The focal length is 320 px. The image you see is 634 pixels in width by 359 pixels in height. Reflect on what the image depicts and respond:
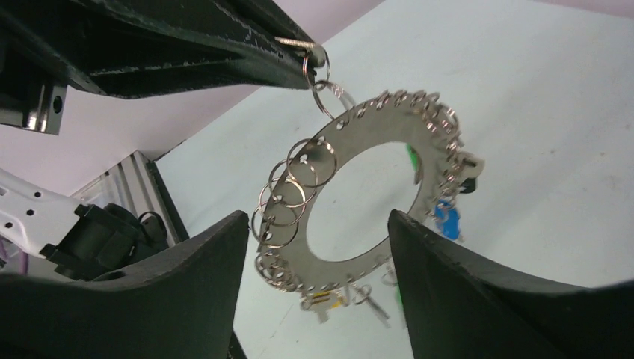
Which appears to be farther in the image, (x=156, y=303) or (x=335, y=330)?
(x=335, y=330)

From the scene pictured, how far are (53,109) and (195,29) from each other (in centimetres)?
6.1

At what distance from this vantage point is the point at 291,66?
11.8cm

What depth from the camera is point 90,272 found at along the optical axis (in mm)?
343

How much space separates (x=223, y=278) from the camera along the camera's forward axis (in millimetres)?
110

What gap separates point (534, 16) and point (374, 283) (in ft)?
1.73

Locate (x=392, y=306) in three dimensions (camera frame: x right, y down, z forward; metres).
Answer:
(0.077, 0.133, 0.341)

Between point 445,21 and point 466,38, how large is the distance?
74mm

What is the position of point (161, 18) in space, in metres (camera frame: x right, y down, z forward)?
(-0.039, -0.040, 0.079)

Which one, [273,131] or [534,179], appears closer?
[534,179]

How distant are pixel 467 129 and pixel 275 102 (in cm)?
34.6

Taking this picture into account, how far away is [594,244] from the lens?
0.32 meters

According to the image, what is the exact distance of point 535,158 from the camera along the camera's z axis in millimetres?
389

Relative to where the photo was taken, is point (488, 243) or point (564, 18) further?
point (564, 18)

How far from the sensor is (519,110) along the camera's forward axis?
0.44m

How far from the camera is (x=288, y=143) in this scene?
53.9 cm

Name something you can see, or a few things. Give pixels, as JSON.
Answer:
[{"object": "blue key", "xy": [447, 220]}, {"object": "green key", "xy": [412, 157]}, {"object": "keyring", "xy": [419, 217]}, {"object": "small split ring", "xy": [320, 81]}, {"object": "yellow key", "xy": [330, 301]}]

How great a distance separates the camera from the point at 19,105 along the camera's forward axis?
0.10 metres
